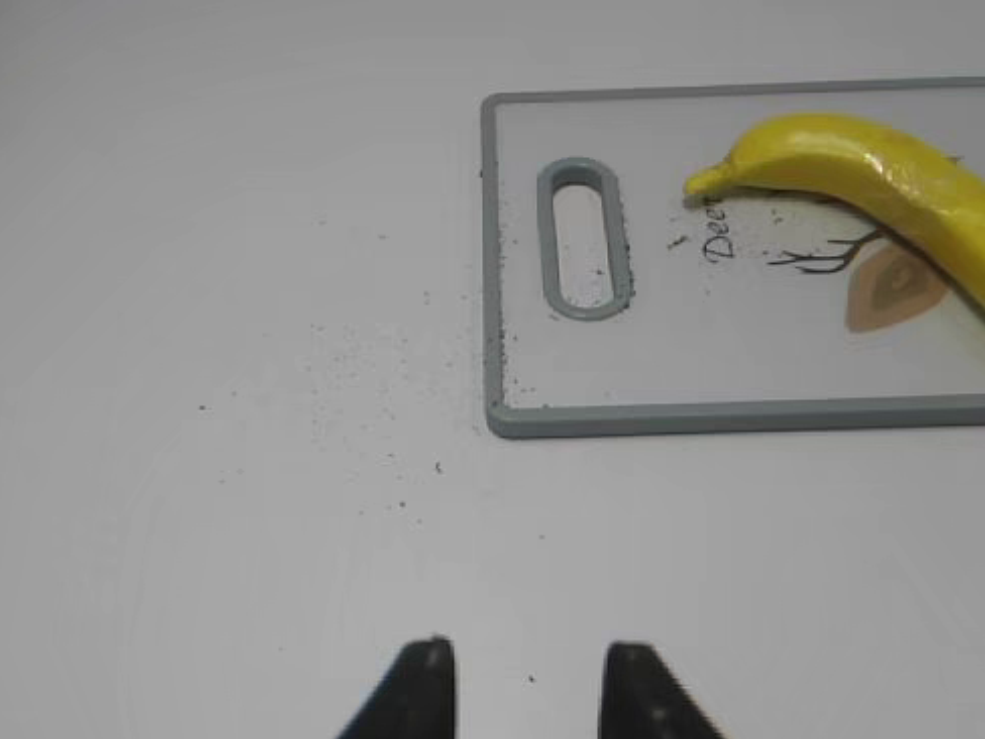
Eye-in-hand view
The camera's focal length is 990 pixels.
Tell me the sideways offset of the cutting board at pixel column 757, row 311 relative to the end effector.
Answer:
4.1 in to the right
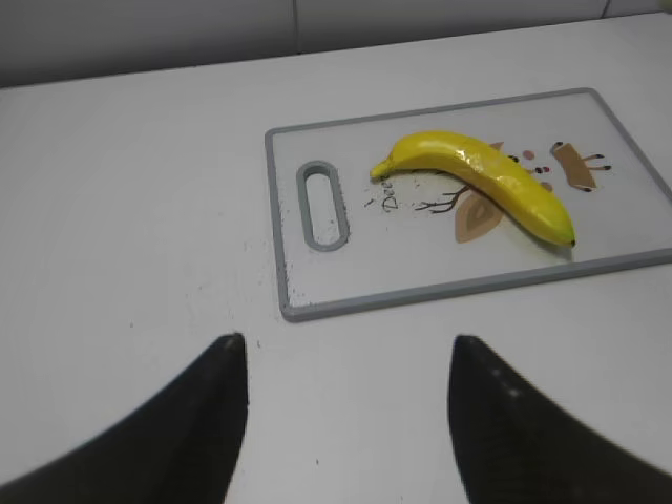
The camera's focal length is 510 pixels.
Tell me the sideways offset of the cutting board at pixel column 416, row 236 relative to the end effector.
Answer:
2.5 in to the right
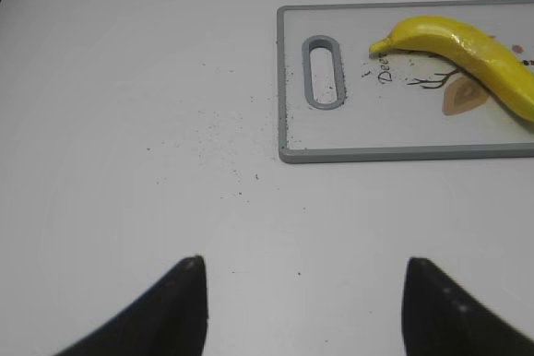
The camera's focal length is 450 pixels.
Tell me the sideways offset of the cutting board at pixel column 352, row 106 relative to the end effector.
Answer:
2.0 in to the right
